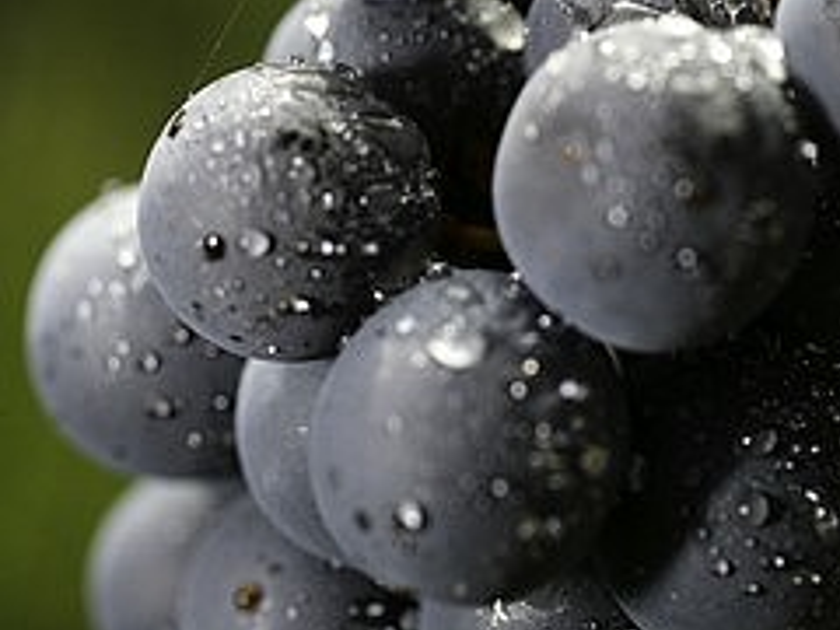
Does the round grape at (656, 180) measure less than 3.2 centimeters from side to side?
A) No B) Yes
B
Tell me the distance from the viewpoint to the round grape at (656, 180).
A) 7 centimeters B) 15 centimeters C) 10 centimeters
B
In this image, is the dark purple grape at (467, 442) narrower than 3 centimeters?
A) Yes B) No
A
